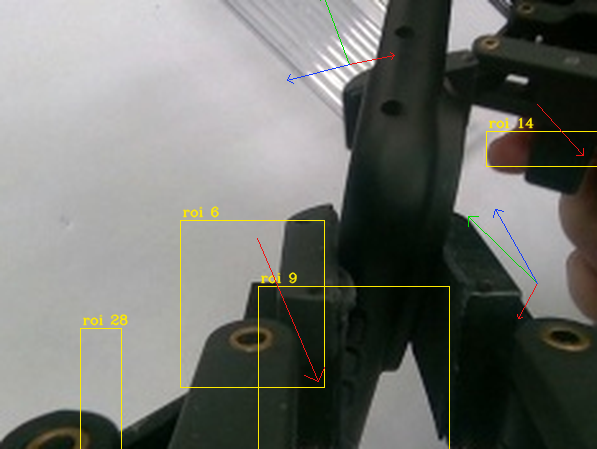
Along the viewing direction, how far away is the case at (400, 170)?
roughly 3.2 inches
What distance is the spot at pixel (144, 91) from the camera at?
roughly 11.5 inches
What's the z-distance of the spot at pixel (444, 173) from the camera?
roughly 3.4 inches
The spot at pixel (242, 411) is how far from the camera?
roughly 2.3 inches
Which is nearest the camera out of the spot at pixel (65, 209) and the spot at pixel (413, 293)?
the spot at pixel (413, 293)
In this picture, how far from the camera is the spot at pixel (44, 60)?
roughly 11.0 inches
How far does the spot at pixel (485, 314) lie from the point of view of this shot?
roughly 3.1 inches
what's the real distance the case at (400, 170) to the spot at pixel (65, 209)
roughly 7.9 inches
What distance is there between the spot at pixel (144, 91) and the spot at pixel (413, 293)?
roughly 9.4 inches
